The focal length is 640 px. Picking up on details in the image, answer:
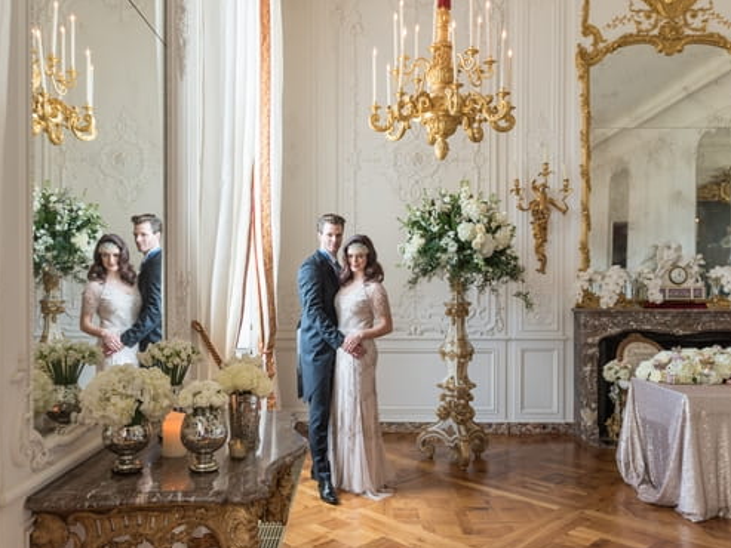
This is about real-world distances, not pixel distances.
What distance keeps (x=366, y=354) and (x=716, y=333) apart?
374 centimetres

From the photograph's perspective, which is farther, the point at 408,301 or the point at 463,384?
the point at 408,301

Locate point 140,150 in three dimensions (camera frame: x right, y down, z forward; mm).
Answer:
(-959, -527, 2698)

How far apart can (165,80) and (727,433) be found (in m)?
3.95

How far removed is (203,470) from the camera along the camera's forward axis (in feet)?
6.54

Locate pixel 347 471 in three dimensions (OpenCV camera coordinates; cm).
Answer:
(-13, 140, 455)

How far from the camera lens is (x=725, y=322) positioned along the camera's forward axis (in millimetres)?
6155

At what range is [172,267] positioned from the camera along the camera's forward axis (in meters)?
3.08

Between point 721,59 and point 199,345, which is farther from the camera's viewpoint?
point 721,59

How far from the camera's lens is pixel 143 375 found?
198cm

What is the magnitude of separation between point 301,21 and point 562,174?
3.06 metres

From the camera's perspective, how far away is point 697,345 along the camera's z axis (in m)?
6.31

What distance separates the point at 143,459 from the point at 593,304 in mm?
5153

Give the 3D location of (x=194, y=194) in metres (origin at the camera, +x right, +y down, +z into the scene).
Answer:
(-0.90, -0.42, 3.35)

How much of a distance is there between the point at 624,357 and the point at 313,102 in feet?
12.8

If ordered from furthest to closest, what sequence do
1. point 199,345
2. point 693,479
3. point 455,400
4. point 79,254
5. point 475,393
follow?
point 475,393, point 455,400, point 693,479, point 199,345, point 79,254

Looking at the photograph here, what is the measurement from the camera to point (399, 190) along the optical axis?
6.52 m

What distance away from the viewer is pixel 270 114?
188 inches

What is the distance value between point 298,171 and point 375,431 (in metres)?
3.01

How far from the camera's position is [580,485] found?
489 centimetres

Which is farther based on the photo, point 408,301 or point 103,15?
point 408,301

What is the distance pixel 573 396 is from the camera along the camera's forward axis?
21.4 ft

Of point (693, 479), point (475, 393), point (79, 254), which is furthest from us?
point (475, 393)
